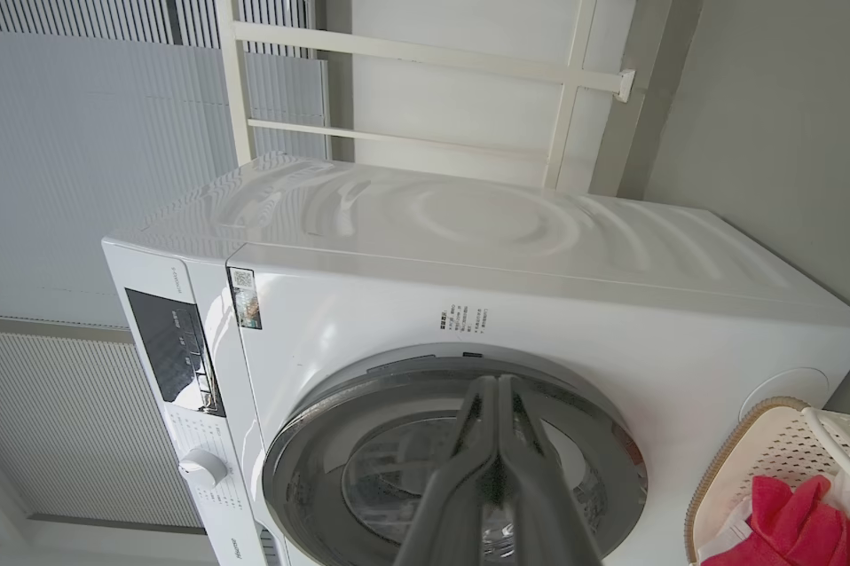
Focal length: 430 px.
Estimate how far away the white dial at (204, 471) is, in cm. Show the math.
Physical size ≈ 5.6 cm
Opposite edges: (186, 453), (217, 484)
Apparent size = sqrt((217 - 186)^2 + (484 - 453)^2) = 44 px
Depth = focal length * physical size / apparent size = 430 * 5.6 / 44 = 54.7 cm
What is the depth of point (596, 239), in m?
0.57
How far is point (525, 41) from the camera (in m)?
1.06
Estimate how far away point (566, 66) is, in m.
1.06
